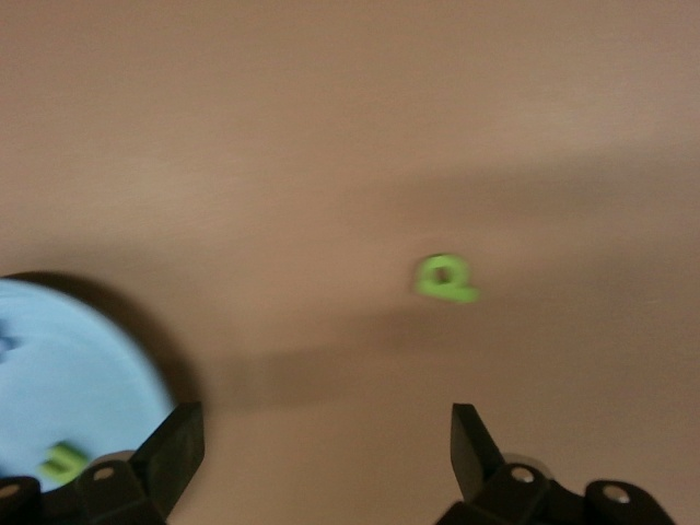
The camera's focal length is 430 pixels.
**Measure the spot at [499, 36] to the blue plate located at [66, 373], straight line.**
32.4 centimeters

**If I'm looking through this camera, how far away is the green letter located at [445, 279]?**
24.8 centimeters

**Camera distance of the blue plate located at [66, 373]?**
26.3 centimeters

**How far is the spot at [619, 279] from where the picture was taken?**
24.8 centimeters

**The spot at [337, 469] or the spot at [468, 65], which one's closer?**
The spot at [468, 65]

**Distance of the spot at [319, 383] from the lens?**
26.5 centimeters

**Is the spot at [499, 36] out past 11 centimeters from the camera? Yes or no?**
Yes

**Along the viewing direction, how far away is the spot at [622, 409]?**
26.3 centimeters

